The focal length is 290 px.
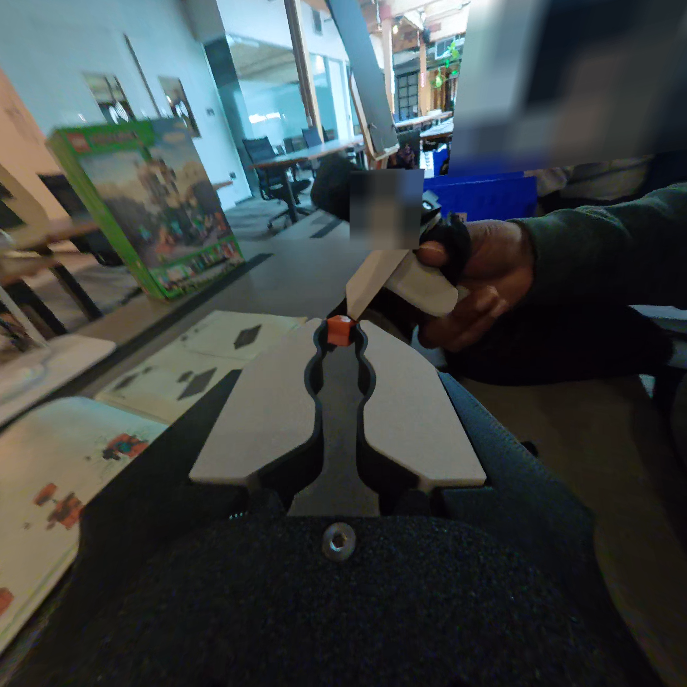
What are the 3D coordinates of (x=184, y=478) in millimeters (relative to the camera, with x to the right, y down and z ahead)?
(-34, 29, 62)

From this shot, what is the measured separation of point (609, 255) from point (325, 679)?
300 mm

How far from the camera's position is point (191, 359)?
36.5 cm

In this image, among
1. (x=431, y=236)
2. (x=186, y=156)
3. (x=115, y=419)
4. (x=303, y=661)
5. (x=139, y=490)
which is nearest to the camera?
(x=303, y=661)

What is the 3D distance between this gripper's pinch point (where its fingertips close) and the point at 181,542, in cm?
10.8

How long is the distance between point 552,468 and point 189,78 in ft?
22.724

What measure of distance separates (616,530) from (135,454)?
323 millimetres

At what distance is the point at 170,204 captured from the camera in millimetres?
515

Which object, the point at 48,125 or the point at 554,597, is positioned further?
the point at 48,125

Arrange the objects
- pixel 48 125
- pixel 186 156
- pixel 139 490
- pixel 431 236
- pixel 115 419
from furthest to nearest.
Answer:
1. pixel 48 125
2. pixel 186 156
3. pixel 115 419
4. pixel 431 236
5. pixel 139 490

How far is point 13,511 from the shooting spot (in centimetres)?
21.3

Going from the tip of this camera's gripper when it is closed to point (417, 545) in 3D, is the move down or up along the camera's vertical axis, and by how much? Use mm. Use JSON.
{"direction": "down", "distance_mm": 43}

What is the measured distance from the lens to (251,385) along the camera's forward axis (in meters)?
0.088

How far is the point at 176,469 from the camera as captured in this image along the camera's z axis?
6.4 centimetres

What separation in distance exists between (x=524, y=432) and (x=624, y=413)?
7.5 centimetres

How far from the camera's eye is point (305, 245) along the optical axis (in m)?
0.677

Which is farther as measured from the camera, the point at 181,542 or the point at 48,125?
the point at 48,125

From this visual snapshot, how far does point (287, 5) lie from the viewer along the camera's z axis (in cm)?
405.6

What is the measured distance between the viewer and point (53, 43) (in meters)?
3.308

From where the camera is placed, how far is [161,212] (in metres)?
0.504

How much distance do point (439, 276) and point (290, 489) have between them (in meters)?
0.143

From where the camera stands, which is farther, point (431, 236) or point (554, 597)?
point (431, 236)

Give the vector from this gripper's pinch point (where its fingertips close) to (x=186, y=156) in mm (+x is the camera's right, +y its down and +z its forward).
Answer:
(-286, -335, 385)

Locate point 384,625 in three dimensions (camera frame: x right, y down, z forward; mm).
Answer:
(6, 40, 40)

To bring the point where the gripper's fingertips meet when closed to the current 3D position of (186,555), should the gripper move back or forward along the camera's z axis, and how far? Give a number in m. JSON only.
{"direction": "back", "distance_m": 0.097}

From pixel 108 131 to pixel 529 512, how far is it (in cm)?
64.8

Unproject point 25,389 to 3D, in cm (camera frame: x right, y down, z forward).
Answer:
(-41.1, 5.9, 37.2)
